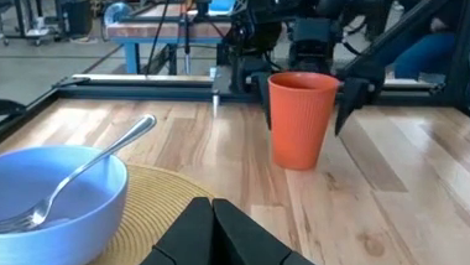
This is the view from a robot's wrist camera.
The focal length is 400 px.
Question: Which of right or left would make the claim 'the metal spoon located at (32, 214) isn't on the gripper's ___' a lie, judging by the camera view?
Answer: left

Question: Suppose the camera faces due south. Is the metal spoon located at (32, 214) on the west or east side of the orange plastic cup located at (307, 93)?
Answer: east

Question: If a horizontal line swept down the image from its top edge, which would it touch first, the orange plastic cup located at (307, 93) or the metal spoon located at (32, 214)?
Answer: the orange plastic cup

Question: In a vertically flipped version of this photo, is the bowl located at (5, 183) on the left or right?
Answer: left

